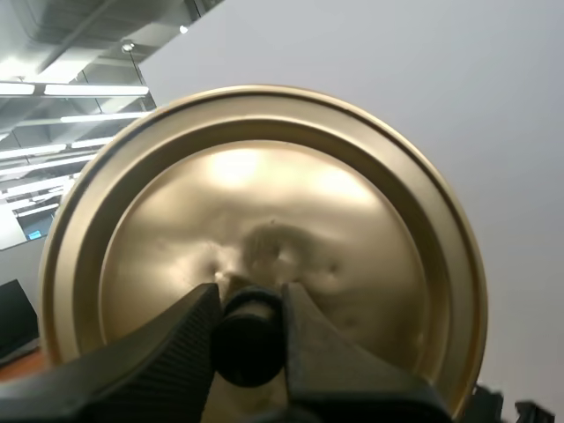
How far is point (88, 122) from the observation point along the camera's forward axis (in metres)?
4.874

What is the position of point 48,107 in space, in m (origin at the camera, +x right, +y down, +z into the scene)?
(-3.249, -1.404, 4.586)

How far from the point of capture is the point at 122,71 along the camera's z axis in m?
4.324

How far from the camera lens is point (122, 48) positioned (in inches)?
150.27

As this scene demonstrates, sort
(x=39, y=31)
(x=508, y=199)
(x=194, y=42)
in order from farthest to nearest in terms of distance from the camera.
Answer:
(x=39, y=31), (x=194, y=42), (x=508, y=199)

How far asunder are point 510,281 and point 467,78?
27.7 cm

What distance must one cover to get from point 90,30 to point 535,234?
156.37 inches

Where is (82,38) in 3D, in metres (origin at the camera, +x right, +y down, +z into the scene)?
(-2.000, -1.678, 3.295)

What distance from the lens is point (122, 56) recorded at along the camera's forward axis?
158.37 inches

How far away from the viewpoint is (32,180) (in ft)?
15.045

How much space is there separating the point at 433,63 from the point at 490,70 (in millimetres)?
66

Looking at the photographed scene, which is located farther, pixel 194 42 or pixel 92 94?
pixel 92 94

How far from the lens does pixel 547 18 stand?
36.7cm

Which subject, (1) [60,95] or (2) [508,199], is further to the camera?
(1) [60,95]

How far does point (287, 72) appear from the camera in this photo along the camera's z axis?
1.720ft

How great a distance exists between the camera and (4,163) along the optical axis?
4464mm

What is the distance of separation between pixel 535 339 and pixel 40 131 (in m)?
5.929

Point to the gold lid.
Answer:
(264, 202)
